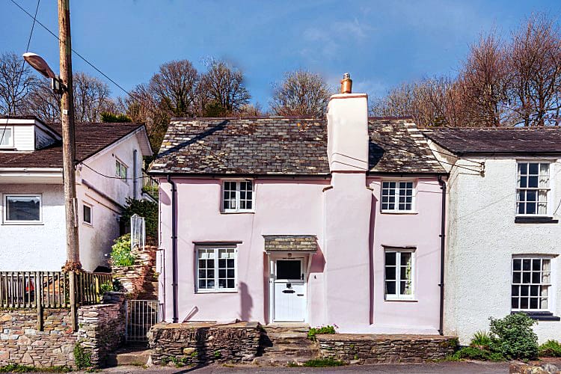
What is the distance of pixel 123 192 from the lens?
17516 mm

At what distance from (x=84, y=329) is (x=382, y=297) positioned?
8.72 metres

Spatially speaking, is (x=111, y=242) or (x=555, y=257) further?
(x=111, y=242)

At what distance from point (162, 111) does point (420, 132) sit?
24.4m

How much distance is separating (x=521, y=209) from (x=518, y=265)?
173 centimetres

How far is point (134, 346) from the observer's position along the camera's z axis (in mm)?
11016

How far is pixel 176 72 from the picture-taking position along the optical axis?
33000 millimetres

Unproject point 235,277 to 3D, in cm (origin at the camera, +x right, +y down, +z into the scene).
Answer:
(-141, 286, 1137)

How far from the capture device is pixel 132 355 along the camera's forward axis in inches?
403

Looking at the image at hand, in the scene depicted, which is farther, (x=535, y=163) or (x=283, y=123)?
(x=283, y=123)

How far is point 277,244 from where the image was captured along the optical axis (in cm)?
1099

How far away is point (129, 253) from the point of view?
13.3m

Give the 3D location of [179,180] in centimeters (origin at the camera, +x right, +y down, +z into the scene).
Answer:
(-320, -20, 1140)

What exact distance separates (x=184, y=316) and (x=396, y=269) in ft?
22.4

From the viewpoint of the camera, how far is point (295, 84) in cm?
3111

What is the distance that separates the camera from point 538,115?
22.5 meters

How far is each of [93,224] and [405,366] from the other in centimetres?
1217

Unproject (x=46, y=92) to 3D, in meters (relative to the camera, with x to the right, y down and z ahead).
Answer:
(-18.88, -7.64, 28.92)

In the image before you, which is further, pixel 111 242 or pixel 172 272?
pixel 111 242

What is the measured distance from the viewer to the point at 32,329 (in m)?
9.90

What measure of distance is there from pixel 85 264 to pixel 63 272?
345 centimetres
